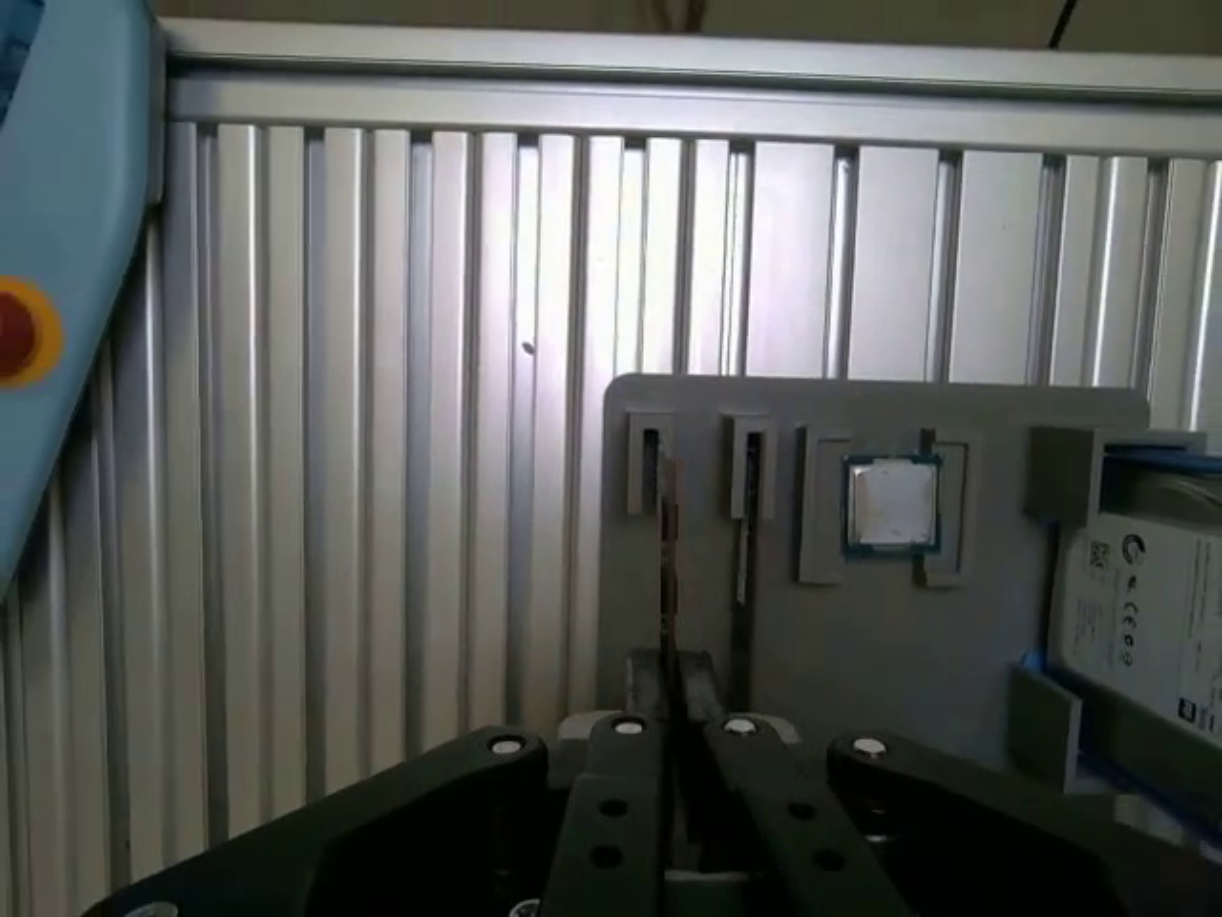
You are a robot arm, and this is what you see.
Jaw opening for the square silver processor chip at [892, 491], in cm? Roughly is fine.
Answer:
Roughly 3 centimetres
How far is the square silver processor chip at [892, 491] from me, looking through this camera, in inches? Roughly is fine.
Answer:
Roughly 11 inches
